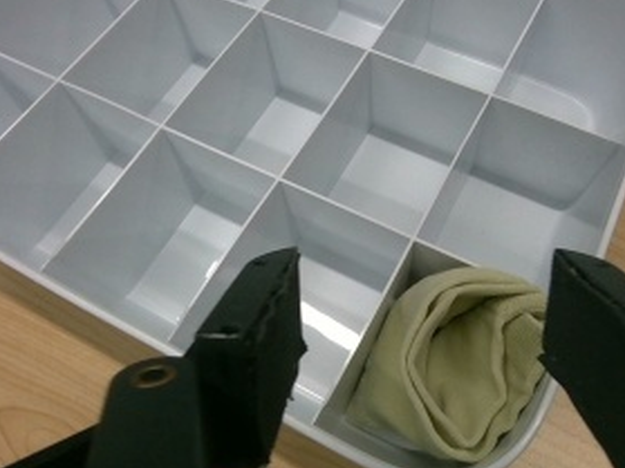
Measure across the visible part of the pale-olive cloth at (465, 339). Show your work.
Physical size ≈ 6.3 cm
Endpoints: (421, 449), (494, 271)
Size in pixels = sqrt((494 - 421)^2 + (449 - 271)^2) = 192 px
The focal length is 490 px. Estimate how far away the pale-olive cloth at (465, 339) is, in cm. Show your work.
Distance from the camera = focal length * physical size / size in pixels = 490 * 6.3 / 192 = 16.1 cm
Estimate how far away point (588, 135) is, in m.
0.207
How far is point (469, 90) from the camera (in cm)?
21.8
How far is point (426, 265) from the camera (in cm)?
19.8
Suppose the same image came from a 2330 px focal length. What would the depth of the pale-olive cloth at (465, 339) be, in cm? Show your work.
Distance from the camera = focal length * physical size / size in pixels = 2330 * 6.3 / 192 = 76.5 cm
